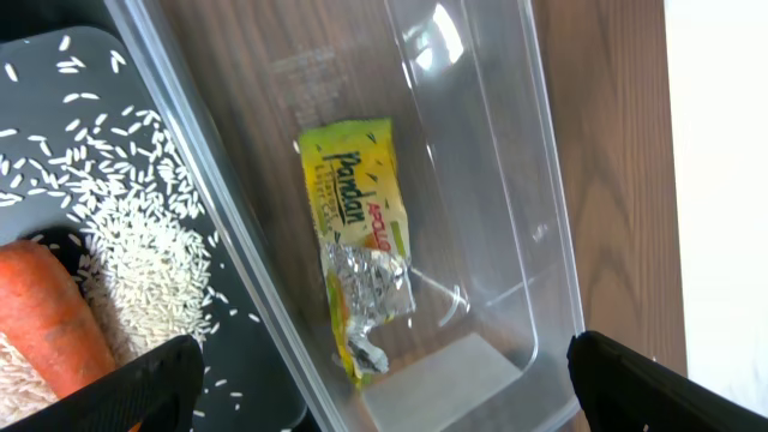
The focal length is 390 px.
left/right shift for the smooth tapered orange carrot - Left by 14.5 centimeters.
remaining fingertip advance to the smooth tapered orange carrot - 5.7 centimeters.
